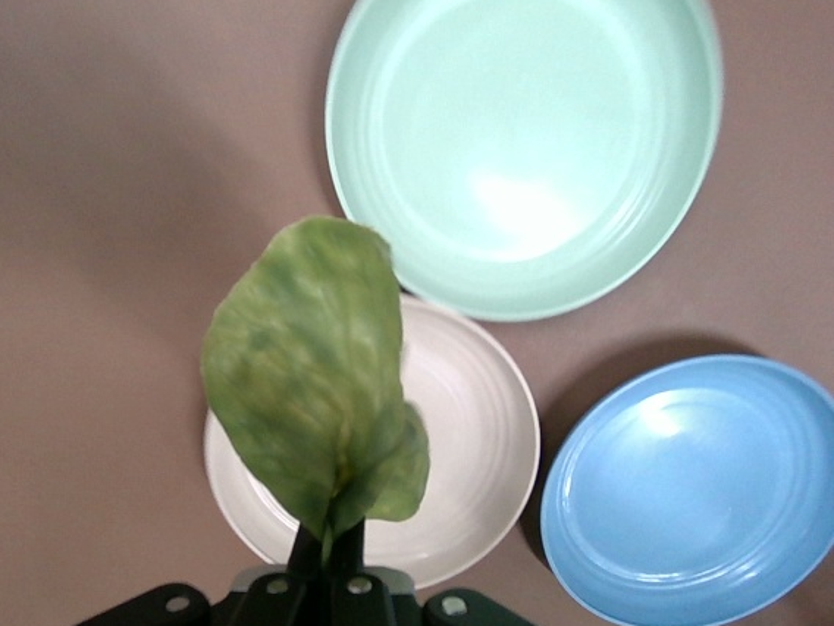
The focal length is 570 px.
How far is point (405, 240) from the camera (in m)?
0.310
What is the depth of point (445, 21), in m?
0.283
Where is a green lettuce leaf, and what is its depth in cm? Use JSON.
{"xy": [303, 340], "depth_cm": 12.6}
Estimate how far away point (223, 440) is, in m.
0.339
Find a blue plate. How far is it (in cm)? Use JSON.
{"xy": [689, 512], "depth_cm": 37.5}
